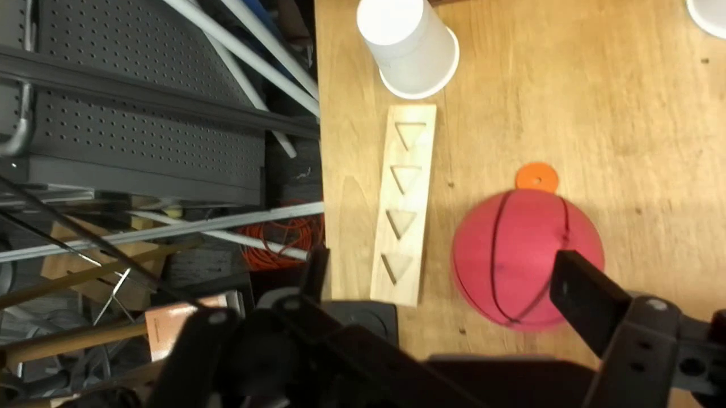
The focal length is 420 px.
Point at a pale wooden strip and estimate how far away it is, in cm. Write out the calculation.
Pixel: (406, 200)
Opposite edges: (393, 303), (412, 105)
Size in the image = √((412 − 393)² + (303 − 105)²) = 199 px
Actual size ≈ 21.0 cm
Distance from the camera = focal length × actual size / size in the image = 420 × 21.0 / 199 = 44.3 cm
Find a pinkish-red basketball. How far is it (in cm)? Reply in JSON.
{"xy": [527, 249], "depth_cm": 36.5}
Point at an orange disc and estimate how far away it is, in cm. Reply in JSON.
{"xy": [537, 175], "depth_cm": 39.7}
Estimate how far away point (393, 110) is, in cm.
45.1
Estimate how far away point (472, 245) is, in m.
0.390
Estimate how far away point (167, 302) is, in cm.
102.2
